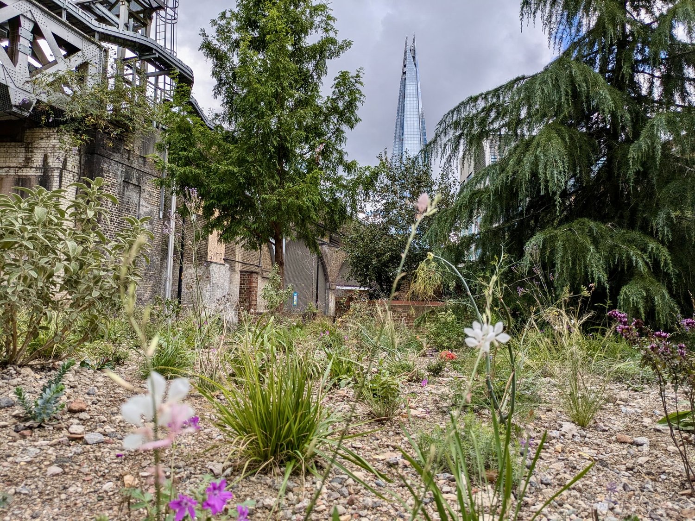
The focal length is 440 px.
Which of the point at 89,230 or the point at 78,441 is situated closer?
the point at 78,441

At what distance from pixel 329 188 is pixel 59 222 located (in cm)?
680

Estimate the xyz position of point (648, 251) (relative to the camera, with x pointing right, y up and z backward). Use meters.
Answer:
(3.57, 0.10, -5.20)

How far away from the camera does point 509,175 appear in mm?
5848

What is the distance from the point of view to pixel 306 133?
355 inches

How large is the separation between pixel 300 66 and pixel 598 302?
7424 millimetres

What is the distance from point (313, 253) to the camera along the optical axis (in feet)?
34.8

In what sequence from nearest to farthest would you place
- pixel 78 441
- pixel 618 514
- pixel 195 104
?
pixel 618 514 < pixel 78 441 < pixel 195 104

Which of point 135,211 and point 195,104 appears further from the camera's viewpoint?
point 195,104

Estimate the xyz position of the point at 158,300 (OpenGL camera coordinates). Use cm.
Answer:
(-202, -42, -467)

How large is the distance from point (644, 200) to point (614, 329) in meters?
1.87

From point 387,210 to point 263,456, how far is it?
1056 centimetres

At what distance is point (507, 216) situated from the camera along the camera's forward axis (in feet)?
21.4

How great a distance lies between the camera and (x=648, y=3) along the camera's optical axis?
20.8 feet

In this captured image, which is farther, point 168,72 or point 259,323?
point 168,72

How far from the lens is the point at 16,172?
9.25 meters

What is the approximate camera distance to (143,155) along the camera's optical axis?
11.1 m

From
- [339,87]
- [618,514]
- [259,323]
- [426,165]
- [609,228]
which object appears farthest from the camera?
[339,87]

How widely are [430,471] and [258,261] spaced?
16567mm

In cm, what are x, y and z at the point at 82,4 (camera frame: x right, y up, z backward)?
(-865, 837, -1432)

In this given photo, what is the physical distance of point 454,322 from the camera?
5.95 meters

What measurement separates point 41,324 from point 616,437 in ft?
12.7

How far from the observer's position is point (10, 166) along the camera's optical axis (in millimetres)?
9266
